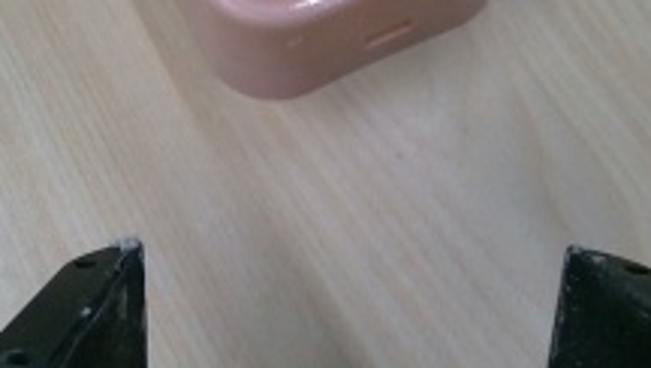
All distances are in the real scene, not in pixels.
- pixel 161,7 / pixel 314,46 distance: 5.0cm
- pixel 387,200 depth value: 17.4cm
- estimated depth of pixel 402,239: 17.1cm
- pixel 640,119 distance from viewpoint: 18.8cm
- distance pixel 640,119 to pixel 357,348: 10.2cm
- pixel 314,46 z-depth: 16.4cm
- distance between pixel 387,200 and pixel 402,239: 1.1cm
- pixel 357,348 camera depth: 16.1cm
